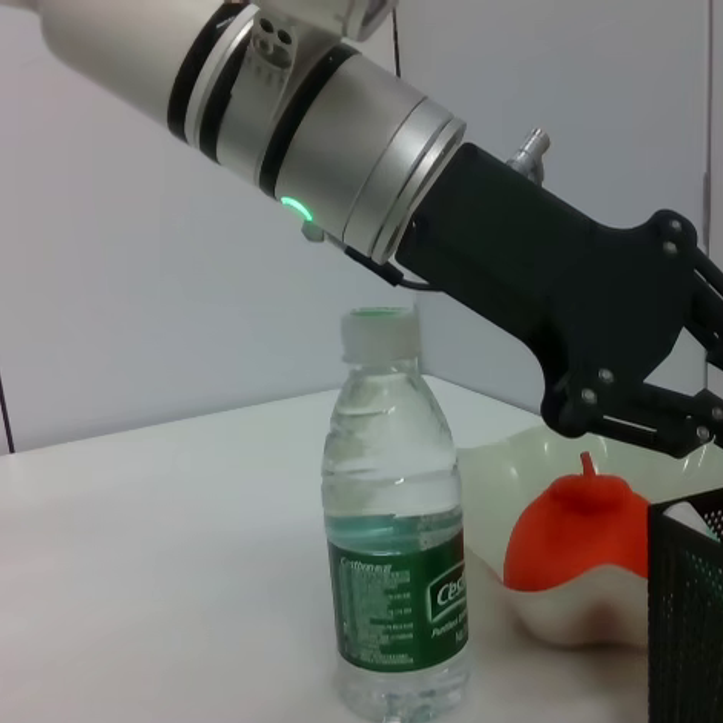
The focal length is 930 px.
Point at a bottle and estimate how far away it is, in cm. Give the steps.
Pixel: (393, 513)
Endpoints: (325, 519), (462, 513)
Apparent span = √((462 - 325)² + (519 - 513)²) = 137 px
Real span ≈ 5.7 cm
Distance from the camera = focal length · real span / apparent span = 930 · 5.7 / 137 = 38.7 cm
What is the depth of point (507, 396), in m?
0.865
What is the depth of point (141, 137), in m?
0.823
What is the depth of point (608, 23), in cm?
66.3
